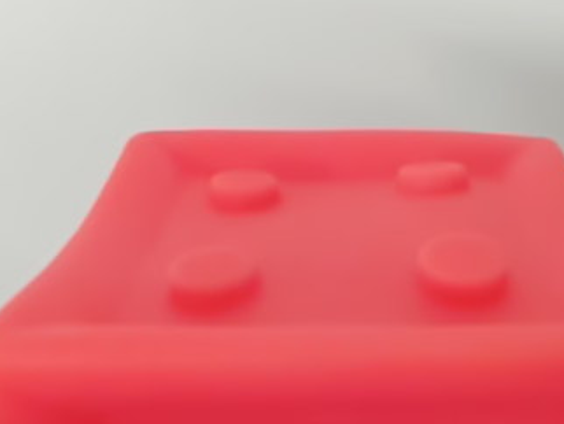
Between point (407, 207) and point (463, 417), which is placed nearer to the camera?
point (463, 417)

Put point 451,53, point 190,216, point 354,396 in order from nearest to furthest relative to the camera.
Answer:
point 354,396 → point 190,216 → point 451,53

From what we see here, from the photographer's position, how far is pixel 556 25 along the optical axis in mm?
181

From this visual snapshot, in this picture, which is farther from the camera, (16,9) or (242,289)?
(16,9)

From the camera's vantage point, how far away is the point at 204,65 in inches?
7.56

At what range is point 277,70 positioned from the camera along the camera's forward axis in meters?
0.191

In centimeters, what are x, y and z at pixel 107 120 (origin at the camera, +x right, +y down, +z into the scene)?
(-3.8, -2.0, 19.9)

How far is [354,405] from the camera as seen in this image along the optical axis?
0.225 ft

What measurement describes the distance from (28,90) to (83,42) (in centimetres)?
1.6

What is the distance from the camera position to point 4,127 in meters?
0.202

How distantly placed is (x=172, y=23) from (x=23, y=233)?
2.39 inches

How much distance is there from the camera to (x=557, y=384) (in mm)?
68

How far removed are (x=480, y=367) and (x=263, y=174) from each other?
0.122ft

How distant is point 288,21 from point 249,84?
0.016m

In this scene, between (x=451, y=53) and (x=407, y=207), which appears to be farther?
(x=451, y=53)

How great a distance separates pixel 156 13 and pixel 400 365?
0.137 metres

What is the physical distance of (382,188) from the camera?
0.097 m

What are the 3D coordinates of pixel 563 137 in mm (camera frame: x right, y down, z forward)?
(62, -16, 190)

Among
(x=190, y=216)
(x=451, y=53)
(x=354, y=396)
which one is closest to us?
(x=354, y=396)

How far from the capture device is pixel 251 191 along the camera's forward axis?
0.092 meters

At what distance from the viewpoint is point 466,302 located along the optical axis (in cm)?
7.3

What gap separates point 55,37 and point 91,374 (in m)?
0.137

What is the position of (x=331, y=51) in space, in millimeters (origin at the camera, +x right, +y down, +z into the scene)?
(11, -34, 188)
